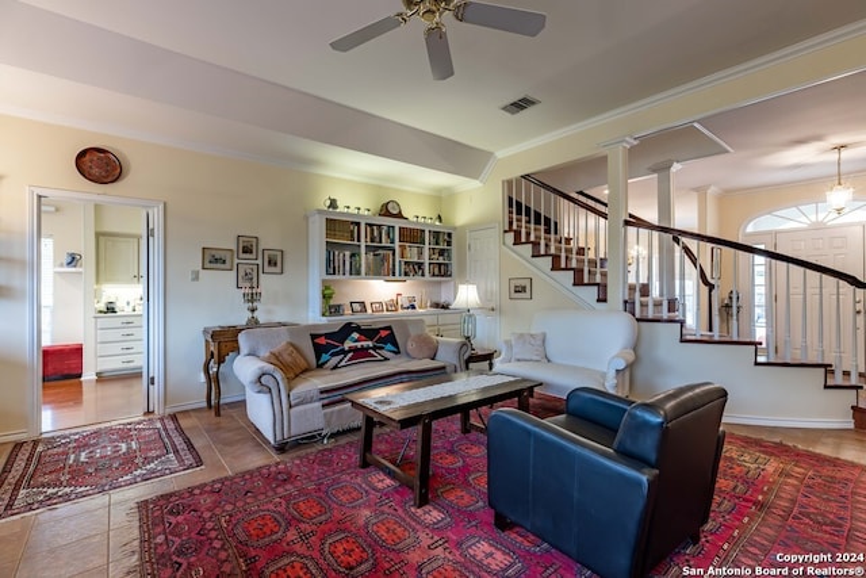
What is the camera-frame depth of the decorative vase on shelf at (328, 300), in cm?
470.7
